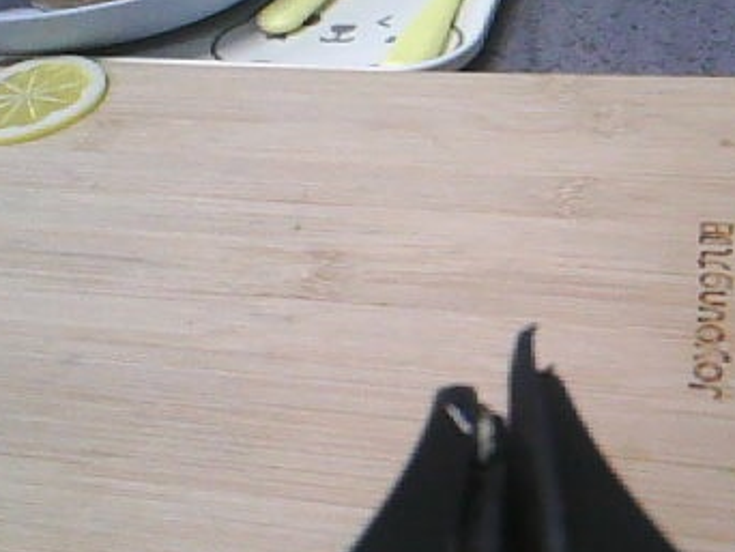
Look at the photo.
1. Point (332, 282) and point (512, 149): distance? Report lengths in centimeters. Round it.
8cm
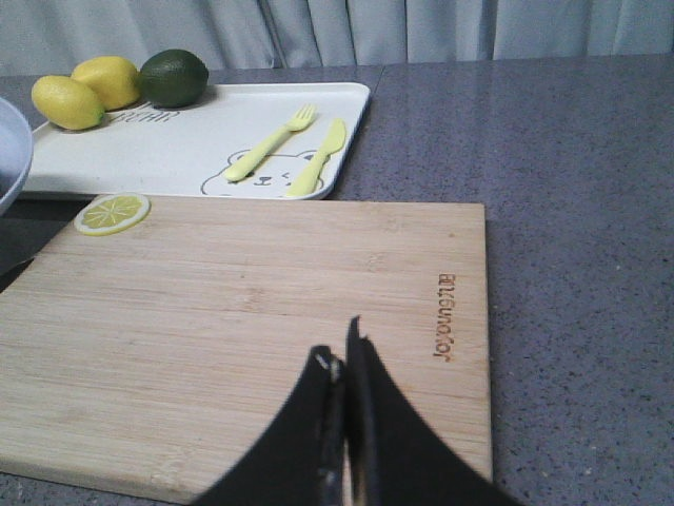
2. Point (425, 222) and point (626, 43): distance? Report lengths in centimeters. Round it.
46cm
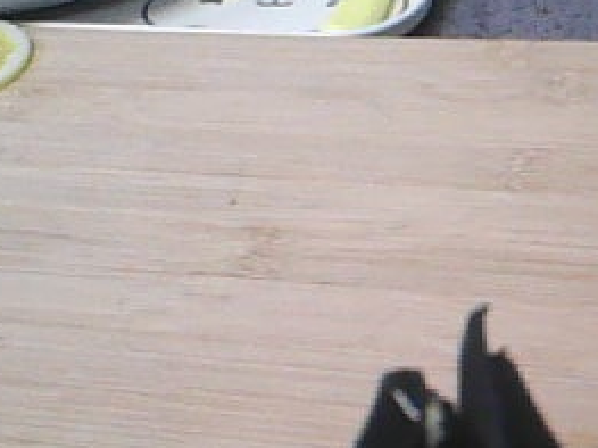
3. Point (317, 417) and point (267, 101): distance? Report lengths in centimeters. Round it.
14cm
